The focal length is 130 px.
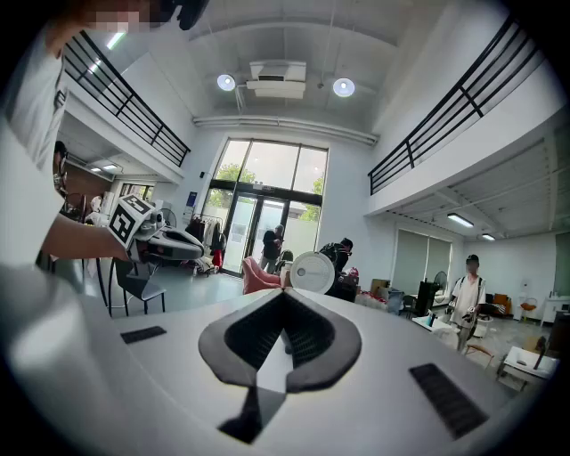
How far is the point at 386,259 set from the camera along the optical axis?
3.09 meters

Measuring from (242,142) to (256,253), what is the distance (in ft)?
11.98

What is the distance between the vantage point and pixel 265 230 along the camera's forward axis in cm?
357.9

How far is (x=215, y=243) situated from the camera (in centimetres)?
299.7

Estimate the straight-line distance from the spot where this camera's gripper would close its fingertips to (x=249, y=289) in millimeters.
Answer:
2005

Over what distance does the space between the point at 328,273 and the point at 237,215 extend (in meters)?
3.37

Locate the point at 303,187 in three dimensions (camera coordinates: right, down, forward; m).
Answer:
(0.505, -1.016, 3.729)

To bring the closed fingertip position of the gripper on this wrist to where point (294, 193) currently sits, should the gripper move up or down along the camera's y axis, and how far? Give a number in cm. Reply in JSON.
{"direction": "up", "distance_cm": 87.2}

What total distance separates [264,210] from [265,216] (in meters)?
0.18

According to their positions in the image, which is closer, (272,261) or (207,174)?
(272,261)

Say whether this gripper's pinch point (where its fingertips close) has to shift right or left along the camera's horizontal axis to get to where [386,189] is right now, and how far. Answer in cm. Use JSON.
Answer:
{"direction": "right", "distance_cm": 220.0}

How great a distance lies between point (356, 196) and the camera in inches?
133.16

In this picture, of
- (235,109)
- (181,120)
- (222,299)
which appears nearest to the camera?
(222,299)

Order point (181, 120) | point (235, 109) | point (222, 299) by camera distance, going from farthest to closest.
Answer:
point (235, 109)
point (181, 120)
point (222, 299)

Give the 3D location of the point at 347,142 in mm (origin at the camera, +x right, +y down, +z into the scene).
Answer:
(1967, -2538, 3669)

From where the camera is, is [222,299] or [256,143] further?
[256,143]

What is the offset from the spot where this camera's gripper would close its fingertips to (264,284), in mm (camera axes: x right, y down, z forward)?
(-286, 824, 1711)

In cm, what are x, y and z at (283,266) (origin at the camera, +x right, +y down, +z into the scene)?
(-3.3, 80.5, 242.5)

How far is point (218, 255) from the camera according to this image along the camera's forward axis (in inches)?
120.02

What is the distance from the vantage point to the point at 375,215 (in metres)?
3.28

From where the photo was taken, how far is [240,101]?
3.13m

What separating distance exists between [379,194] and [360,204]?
665 millimetres

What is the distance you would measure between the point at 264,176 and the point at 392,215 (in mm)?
3864

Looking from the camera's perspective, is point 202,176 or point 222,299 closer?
point 222,299

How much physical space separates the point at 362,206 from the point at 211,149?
4.86m

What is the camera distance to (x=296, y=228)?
11.714ft

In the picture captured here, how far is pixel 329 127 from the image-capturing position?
332.8 centimetres
